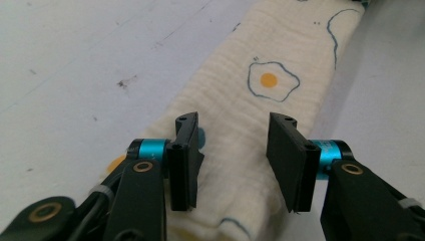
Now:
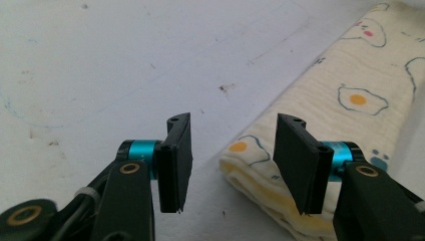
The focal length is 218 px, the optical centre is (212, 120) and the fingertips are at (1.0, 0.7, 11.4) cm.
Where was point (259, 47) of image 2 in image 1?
[170, 23]
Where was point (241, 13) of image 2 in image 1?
out of view
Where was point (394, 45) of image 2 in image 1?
out of view
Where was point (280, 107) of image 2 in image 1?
[180, 101]
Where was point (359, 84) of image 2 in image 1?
[274, 56]
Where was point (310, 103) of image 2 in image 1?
[216, 92]
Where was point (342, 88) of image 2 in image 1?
[254, 65]
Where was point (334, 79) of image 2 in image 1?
[246, 52]
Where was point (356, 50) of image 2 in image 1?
[276, 8]
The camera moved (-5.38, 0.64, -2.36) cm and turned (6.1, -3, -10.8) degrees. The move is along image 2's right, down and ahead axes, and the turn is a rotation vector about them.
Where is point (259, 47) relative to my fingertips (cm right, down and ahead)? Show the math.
In image 1: (170, 23)
Lens distortion: small
Corrected for the turn = (170, 23) rotated by (-6.1, 3, 10.8) degrees = (199, 45)
Disparity in x = 199 - 259 = -60 px
Pixels from centre = 199 - 212 = -13 px
Depth = (focal length * move right - pixels from centre * move ahead) / disparity = (218 * (-5.38) - (-13) * (-2.36)) / (-60) = (-1172.84 - 30.68) / (-60) = -1203.52 / (-60) = 20.1 cm
Right of the camera = (x - centre x) * depth / focal length = (259 - 212) * 20.1 / 218 = 4.3 cm
Down from the camera = (y - centre y) * depth / focal length = (47 - 120) * 20.1 / 218 = -6.7 cm
From the fingertips = (right, down, depth) - fingertips = (4.3, -6.7, 20.1) - (1.0, 0.7, 11.4) = (3.3, -7.4, 8.7) cm
Between the fingers? no
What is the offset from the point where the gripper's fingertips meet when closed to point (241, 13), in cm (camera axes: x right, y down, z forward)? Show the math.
In image 1: out of view, so can't triangulate
Estimated depth ≈ 23.1 cm
Right of the camera = (x - centre x) * depth / focal length = (241 - 212) * 23.1 / 218 = 3.1 cm
Down from the camera = (y - centre y) * depth / focal length = (13 - 120) * 23.1 / 218 = -11.3 cm
From the fingertips = (right, down, depth) - fingertips = (3.1, -11.3, 23.1) - (1.0, 0.7, 11.4) = (2.1, -12.0, 11.7) cm
Between the fingers? no
